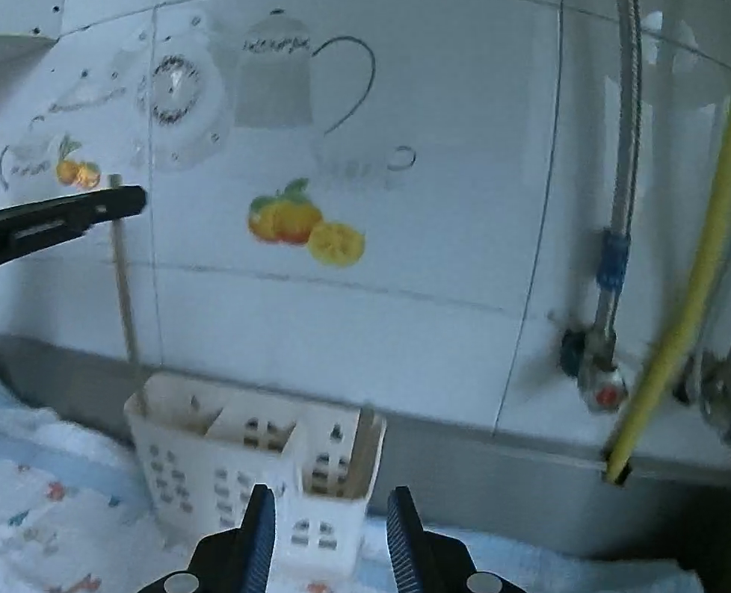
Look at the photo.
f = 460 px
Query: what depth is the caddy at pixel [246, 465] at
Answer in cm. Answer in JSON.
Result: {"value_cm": 28.8}
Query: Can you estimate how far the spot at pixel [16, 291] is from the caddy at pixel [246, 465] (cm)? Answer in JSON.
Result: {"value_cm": 40.4}
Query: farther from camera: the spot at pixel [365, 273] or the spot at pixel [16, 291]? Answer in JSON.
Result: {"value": "spot at pixel [16, 291]"}
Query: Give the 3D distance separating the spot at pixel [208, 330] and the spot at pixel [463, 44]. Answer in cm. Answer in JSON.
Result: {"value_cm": 32.9}
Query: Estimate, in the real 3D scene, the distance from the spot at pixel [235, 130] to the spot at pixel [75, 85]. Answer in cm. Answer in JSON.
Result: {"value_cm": 19.2}
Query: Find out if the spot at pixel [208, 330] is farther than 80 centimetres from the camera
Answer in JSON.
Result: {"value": false}
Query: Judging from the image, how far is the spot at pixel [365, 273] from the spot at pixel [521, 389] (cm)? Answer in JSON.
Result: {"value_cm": 16.2}
